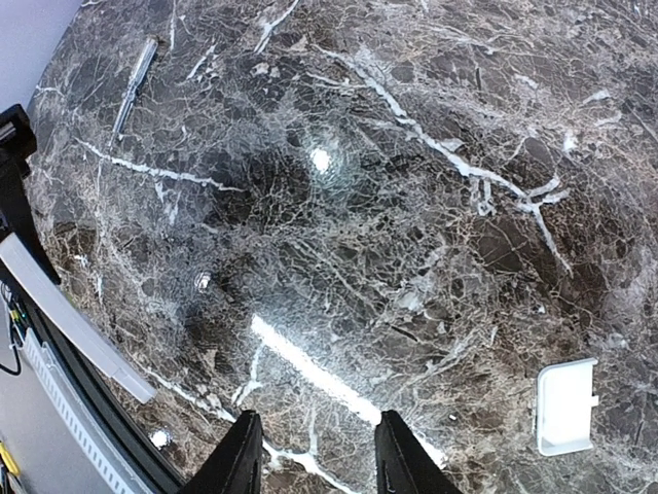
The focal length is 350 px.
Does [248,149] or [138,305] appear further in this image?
[138,305]

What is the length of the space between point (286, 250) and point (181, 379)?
0.140 meters

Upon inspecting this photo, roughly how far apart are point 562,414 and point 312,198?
8.12 inches

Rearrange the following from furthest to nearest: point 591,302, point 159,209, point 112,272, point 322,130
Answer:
point 112,272
point 159,209
point 322,130
point 591,302

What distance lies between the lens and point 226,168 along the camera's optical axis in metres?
0.252

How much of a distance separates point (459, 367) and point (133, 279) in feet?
0.880

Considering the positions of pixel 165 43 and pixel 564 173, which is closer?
pixel 564 173

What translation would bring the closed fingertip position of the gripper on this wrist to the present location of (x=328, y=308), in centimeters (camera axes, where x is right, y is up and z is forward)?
(0.5, 1.5, 12.2)

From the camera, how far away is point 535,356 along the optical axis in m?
0.168

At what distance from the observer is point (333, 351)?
213 millimetres

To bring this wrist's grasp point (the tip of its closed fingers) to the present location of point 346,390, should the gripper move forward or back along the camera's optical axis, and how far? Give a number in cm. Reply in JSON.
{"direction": "forward", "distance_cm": 11.4}

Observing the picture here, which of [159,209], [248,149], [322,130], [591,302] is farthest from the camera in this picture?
[159,209]

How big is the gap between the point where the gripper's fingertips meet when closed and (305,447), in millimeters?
147

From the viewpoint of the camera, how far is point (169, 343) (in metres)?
0.263

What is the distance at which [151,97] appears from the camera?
0.294 metres

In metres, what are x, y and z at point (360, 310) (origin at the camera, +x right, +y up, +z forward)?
(0.025, -0.037, 0.209)

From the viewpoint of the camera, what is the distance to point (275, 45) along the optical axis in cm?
24.5

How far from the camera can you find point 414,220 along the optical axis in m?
0.200

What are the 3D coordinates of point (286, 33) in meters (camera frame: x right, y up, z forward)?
(-0.026, 0.169, 0.242)

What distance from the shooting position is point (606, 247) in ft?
0.513

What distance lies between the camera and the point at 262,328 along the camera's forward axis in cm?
23.2

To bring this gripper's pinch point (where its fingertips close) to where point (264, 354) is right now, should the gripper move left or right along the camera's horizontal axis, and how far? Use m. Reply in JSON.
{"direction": "left", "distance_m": 0.037}

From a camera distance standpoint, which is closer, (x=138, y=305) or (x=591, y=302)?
(x=591, y=302)

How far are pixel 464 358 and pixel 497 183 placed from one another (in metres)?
0.102

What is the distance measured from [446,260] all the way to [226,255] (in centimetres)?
14.9

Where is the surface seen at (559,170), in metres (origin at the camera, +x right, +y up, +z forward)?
(0.140, 0.045, 0.169)

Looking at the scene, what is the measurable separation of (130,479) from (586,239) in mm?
442
